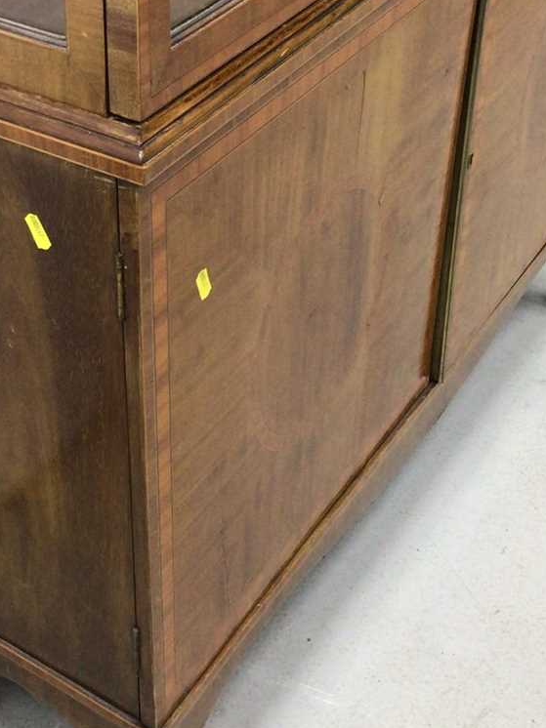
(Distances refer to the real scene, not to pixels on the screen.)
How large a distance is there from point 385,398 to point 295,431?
256 millimetres

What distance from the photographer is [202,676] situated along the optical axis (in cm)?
129

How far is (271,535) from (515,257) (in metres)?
0.65

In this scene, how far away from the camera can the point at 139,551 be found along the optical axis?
1.12m

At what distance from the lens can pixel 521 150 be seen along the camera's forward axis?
1.68 m

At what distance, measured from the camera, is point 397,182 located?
135cm

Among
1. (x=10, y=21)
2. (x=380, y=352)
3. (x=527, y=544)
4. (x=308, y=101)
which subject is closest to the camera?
(x=10, y=21)

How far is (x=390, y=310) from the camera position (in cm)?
147

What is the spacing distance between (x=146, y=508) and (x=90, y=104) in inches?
13.7

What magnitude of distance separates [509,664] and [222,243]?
2.62ft

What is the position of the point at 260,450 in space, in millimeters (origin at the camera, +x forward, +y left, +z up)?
(1256, 12, -79)

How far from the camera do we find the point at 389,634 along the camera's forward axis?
166 centimetres

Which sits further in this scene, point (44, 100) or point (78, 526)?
point (78, 526)

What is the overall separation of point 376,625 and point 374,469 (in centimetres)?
22

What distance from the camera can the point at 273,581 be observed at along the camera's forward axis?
1.39 meters

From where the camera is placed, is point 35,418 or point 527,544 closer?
point 35,418

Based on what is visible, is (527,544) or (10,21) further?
(527,544)

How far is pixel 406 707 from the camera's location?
5.16 ft

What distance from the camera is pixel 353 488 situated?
152 centimetres

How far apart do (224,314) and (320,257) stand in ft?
0.58

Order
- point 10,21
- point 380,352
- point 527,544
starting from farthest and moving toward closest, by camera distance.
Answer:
point 527,544, point 380,352, point 10,21

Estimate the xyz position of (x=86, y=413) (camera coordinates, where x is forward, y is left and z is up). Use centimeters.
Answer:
(107, 15, -4)

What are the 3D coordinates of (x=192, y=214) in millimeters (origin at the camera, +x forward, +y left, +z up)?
(981, 59, 110)
